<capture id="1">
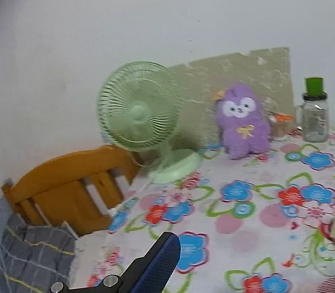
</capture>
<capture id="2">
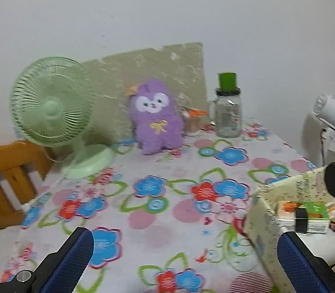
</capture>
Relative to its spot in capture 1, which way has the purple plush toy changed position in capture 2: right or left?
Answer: Left
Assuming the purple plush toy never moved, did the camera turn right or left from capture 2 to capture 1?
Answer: Left
